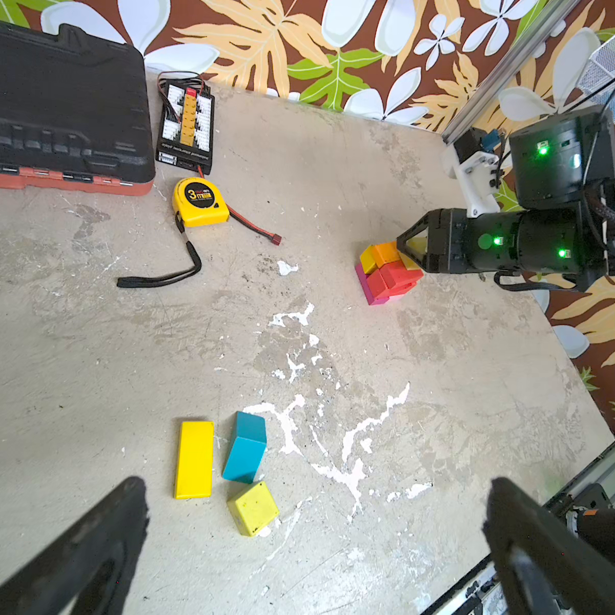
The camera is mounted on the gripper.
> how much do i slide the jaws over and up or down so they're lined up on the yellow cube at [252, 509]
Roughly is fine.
The horizontal and vertical correction to target the yellow cube at [252, 509] is 51 mm left and 187 mm down.
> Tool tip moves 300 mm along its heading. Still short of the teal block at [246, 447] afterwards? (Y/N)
N.
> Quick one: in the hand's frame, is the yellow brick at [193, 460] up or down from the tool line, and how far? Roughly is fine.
The up/down move of the end effector in its own frame that lines it up with the yellow brick at [193, 460] is 159 mm down.
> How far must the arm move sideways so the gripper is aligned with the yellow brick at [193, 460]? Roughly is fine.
The left/right displacement of the yellow brick at [193, 460] relative to the tool tip is 104 mm left.
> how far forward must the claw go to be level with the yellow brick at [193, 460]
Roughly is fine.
Counting only the direction the gripper points, the yellow brick at [193, 460] is ahead of the jaw tips by 150 mm.
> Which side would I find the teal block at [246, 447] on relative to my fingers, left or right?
Aligning the TCP with the teal block at [246, 447] requires a shift to the left.
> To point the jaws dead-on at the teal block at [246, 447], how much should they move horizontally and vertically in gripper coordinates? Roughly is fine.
The sideways and vertical offset from the gripper's axis to the teal block at [246, 447] is 61 mm left and 161 mm down.
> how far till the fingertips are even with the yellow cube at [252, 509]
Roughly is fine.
The yellow cube at [252, 509] lies ahead of the gripper tips, along the gripper axis, by 127 mm.
